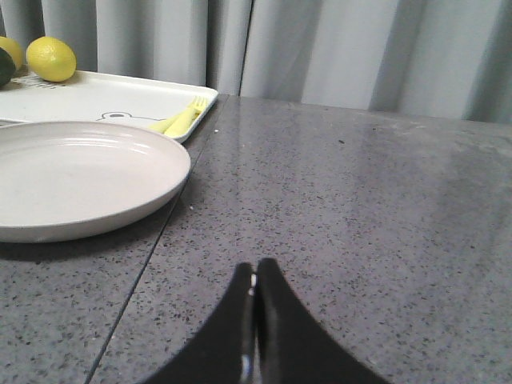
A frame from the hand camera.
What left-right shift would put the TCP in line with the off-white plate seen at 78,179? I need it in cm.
left: 15.4 cm
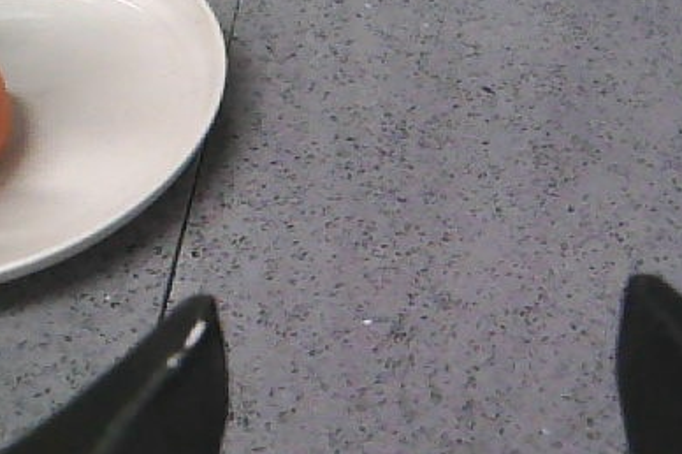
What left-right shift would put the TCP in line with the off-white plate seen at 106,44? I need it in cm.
left: 14.6 cm
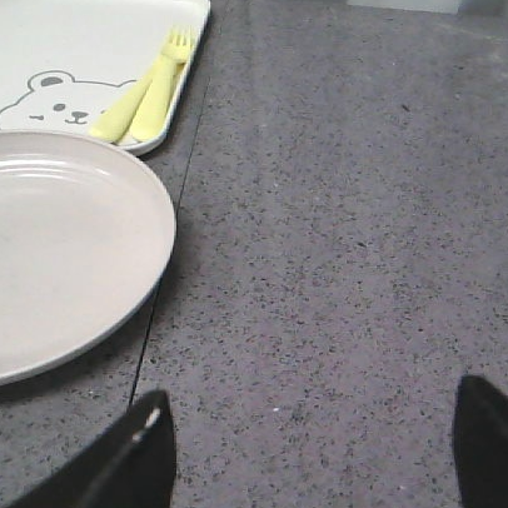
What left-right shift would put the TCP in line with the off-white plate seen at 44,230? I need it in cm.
left: 17.0 cm
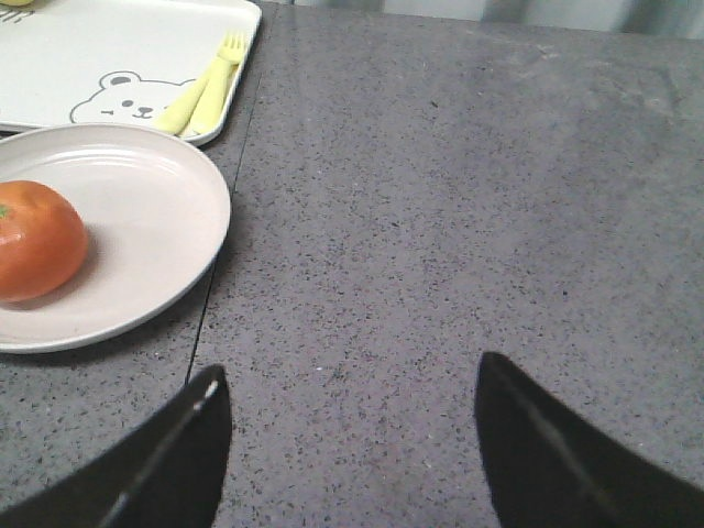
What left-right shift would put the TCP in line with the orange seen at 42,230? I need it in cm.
left: 17.5 cm
